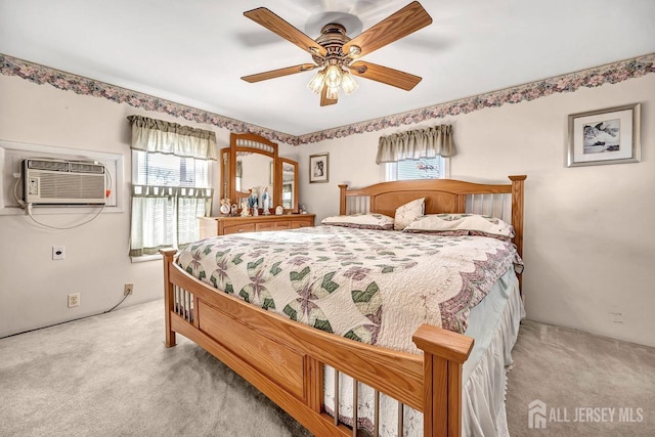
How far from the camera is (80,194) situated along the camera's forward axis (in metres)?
2.56

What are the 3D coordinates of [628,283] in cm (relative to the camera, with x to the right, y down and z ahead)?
(253, 55, 228)

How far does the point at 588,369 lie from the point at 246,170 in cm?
396

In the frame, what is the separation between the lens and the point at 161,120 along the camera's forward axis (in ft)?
10.1

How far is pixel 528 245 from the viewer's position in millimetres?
2686

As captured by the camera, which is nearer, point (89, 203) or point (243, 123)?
point (89, 203)

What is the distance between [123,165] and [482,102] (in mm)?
3879

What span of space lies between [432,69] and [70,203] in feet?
11.6

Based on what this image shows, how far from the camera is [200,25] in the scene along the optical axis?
1833 millimetres

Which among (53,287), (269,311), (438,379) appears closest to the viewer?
(438,379)

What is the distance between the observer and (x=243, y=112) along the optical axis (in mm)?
3508

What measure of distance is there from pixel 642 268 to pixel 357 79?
291cm

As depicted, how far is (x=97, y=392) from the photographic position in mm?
1619

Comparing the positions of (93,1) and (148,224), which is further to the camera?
(148,224)

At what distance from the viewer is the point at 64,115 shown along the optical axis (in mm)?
2516

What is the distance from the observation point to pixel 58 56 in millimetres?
2242

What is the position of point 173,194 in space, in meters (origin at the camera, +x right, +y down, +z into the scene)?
(-1.82, -0.28, 3.19)

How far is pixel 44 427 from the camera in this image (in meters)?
1.37

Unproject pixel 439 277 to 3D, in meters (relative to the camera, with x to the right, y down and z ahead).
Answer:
(0.45, 0.24, 1.08)

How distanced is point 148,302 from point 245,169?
2013 mm

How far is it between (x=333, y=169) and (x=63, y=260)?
10.8 feet

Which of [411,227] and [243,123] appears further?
[243,123]

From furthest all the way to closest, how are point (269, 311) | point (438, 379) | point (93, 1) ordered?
point (93, 1), point (269, 311), point (438, 379)
